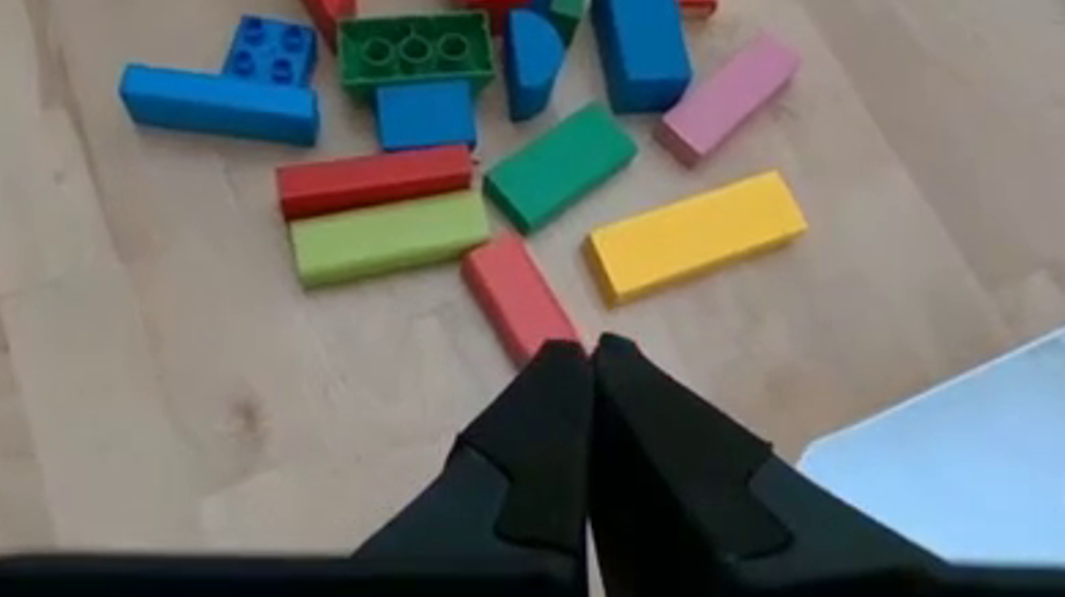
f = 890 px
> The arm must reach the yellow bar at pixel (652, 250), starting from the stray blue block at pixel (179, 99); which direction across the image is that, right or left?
right
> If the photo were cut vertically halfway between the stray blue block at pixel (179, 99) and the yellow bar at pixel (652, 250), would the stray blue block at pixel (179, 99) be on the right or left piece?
left
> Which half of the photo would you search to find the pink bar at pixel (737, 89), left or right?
right
